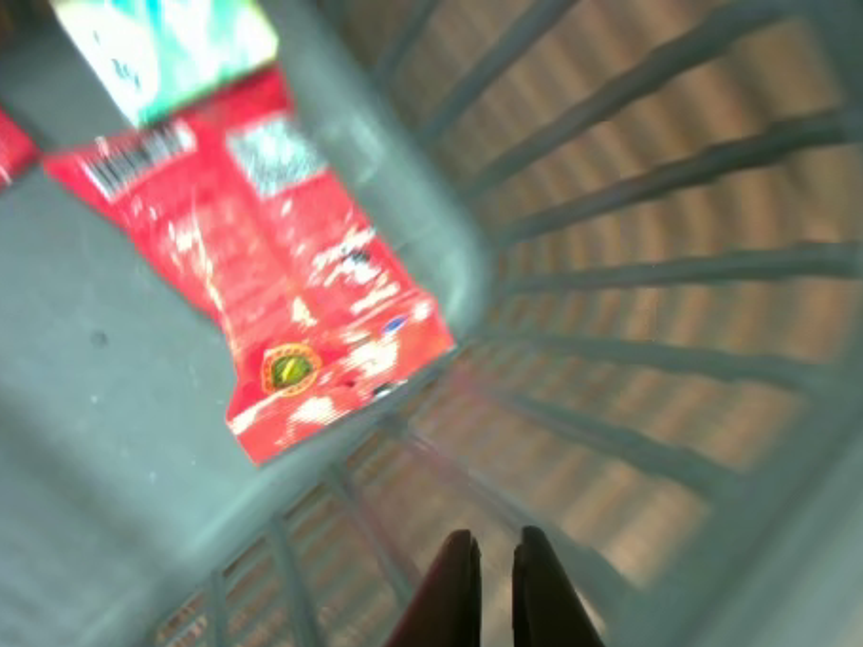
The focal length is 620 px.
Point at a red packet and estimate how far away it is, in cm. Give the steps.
Position in the image: (219, 188)
Opposite edges: (165, 124), (359, 409)
Apparent span = sqrt((359 - 165)^2 + (409 - 124)^2) = 345 px
Actual span ≈ 15.3 cm
Depth = focal length * actual span / apparent span = 620 * 15.3 / 345 = 27.5 cm
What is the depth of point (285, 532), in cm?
28.8
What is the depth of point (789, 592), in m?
0.124
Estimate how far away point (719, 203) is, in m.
0.194
